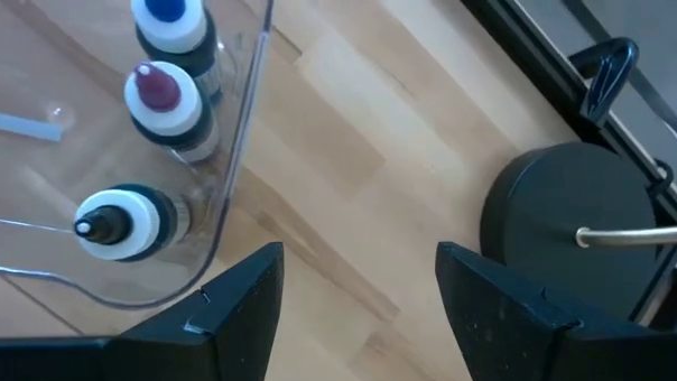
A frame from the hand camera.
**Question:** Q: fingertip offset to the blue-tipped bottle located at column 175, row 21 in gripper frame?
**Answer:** Left by 7.5 centimeters, up by 7.2 centimeters and forward by 6.6 centimeters.

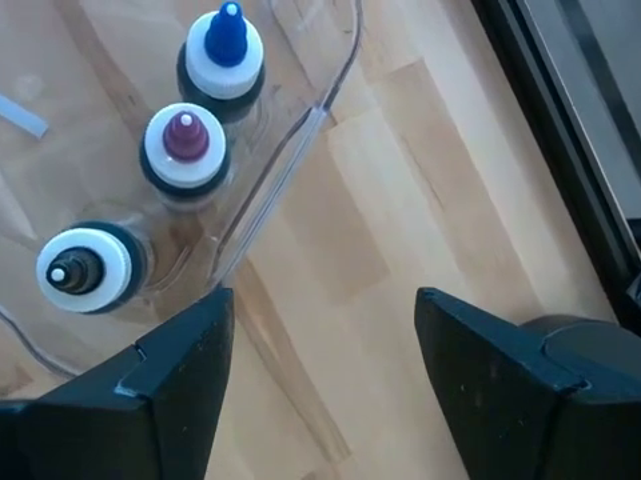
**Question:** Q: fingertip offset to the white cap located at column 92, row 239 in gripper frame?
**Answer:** Left by 7.5 centimeters, up by 0.7 centimeters and forward by 3.4 centimeters.

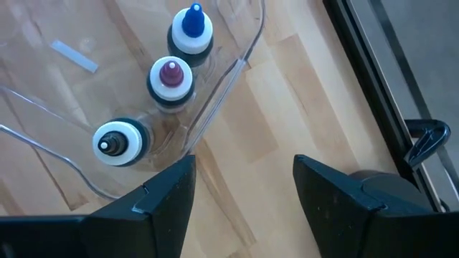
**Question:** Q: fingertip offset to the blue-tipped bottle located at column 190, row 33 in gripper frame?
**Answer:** Left by 3.5 centimeters, up by 6.0 centimeters and forward by 6.7 centimeters.

